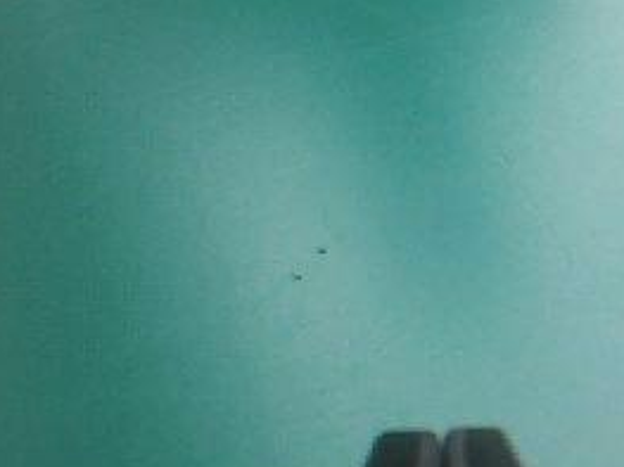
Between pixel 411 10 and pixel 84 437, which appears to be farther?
pixel 411 10

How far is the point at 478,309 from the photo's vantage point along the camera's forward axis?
0.356 m

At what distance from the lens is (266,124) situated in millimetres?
444

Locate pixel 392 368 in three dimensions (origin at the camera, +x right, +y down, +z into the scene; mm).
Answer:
(24, 40, 346)

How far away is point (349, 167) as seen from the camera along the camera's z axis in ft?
1.366

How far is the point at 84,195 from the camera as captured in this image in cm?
43.2

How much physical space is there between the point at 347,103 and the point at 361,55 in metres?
0.032

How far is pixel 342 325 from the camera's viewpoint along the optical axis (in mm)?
362

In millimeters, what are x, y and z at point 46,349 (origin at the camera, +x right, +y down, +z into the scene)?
(-82, 36, 378)

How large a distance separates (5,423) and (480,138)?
0.183 m

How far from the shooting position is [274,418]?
340 millimetres

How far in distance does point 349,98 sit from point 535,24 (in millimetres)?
82

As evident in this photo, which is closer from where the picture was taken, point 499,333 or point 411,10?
point 499,333

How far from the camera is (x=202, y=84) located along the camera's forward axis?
1.545 ft

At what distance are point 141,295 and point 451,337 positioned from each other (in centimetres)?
10.5

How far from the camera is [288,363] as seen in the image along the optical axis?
13.97 inches

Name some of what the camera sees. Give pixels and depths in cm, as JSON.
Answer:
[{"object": "bare teal-green cover", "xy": [160, 169], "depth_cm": 43.6}]
